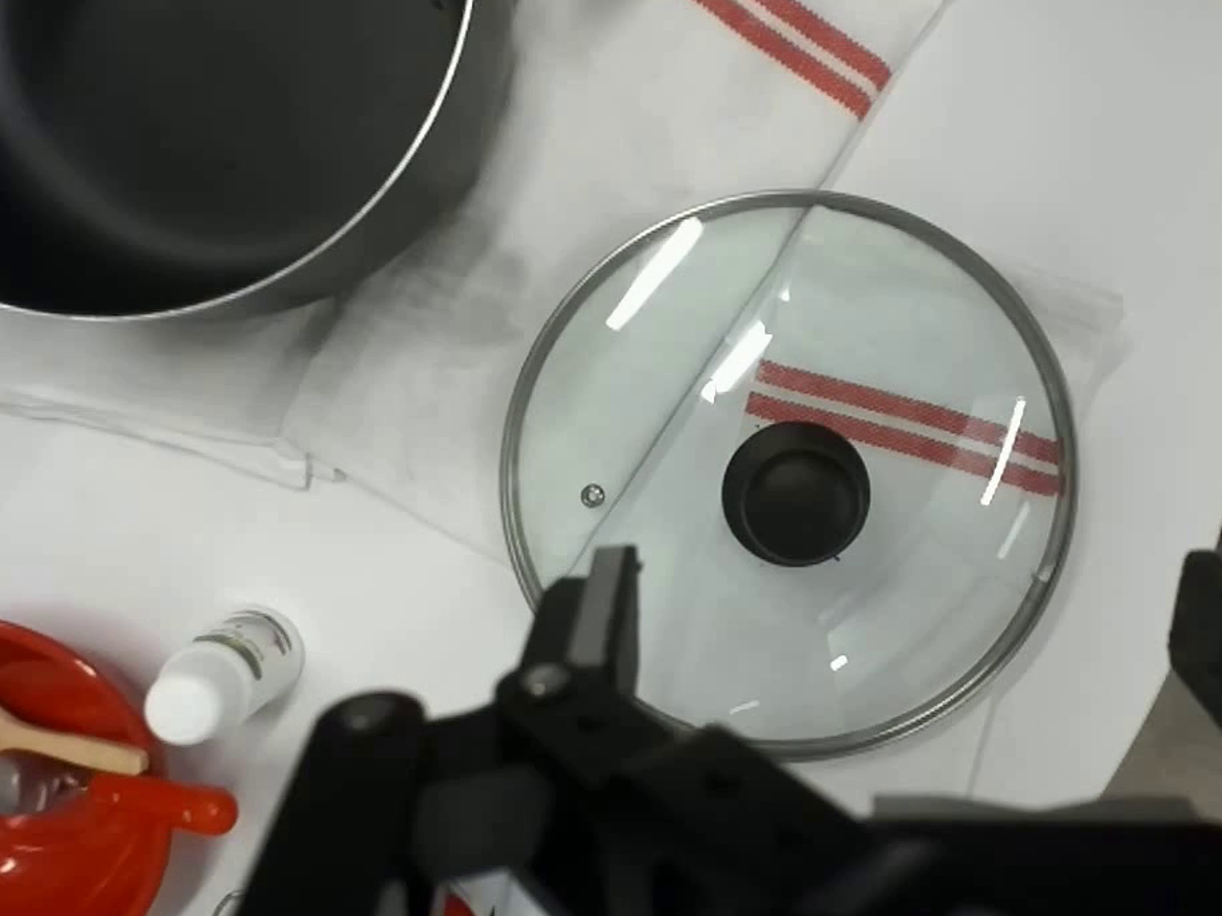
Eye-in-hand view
Q1. In the displayed image, does the pot at (161, 153) lie down or up relative to the lid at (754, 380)?
A1. Up

Q2. Is the black knob too wide to grasp if the fingers open to 10 centimeters? Answer yes or no.
A2. No

Q3. In the wrist camera image, does the pot at (161, 153) need to be moved right or left to be at the black knob?
A3. Right

Q4. Which way along the image's horizontal axis does the pot at (161, 153) need to go to meet the lid? Reply with left or right.
A4. Right

